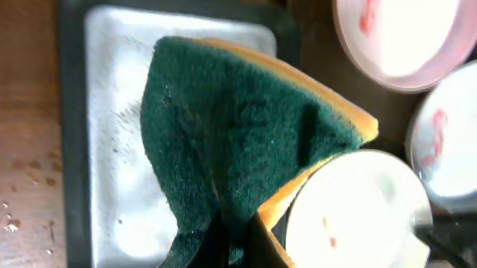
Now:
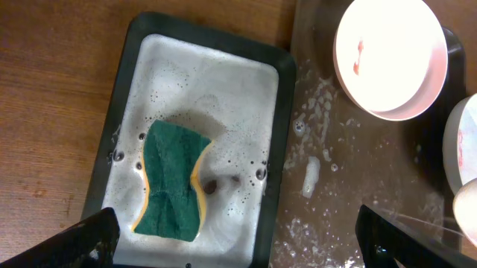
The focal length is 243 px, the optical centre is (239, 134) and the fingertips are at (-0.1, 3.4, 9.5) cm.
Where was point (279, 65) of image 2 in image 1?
[274, 27]
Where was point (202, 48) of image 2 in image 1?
[170, 15]
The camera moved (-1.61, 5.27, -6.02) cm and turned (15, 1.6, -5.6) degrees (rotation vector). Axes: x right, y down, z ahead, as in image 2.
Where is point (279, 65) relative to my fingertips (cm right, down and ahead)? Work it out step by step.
In image 1: (274, 27)
Lens distortion: small
Without the rotation = (274, 27) rotated by (-15, -1.6, 5.6) degrees = (271, 100)
Shift in y = 100 - 65 = 35 px
Pixels from centre = 100 - 134 = -34 px
Depth = (focal length × move down - pixels from centre × move ahead) / shift = (243 × 5.27 - (-34) × (-6.02)) / 35 = (1280.61 - 204.68) / 35 = 1075.93 / 35 = 30.7 cm
Right of the camera = (x - centre x) × depth / focal length = (279 - 239) × 30.7 / 243 = 5.1 cm
Down from the camera = (y - centre y) × depth / focal length = (65 - 134) × 30.7 / 243 = -8.7 cm
Offset = (right, down, depth) - fingertips = (5.1, -8.7, 30.7) - (-0.1, 3.4, 9.5) = (5.2, -12.1, 21.2) cm
Is that point where the fingertips would close? no
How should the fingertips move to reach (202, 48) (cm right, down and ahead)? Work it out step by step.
In image 1: (170, 15)
Lens distortion: small
Without the rotation = (170, 15) rotated by (-15, -1.6, 5.6) degrees = (177, 80)
Shift in y = 80 - 48 = 32 px
Pixels from centre = 80 - 134 = -54 px
Depth = (focal length × move down - pixels from centre × move ahead) / shift = (243 × 5.27 - (-54) × (-6.02)) / 32 = (1280.61 - 325.08) / 32 = 955.53 / 32 = 29.9 cm
Right of the camera ≈ -4.6 cm
Down from the camera ≈ -10.7 cm
Offset = (right, down, depth) - fingertips = (-4.6, -10.7, 29.9) - (-0.1, 3.4, 9.5) = (-4.5, -14.1, 20.4) cm
Is that point where the fingertips would close? no
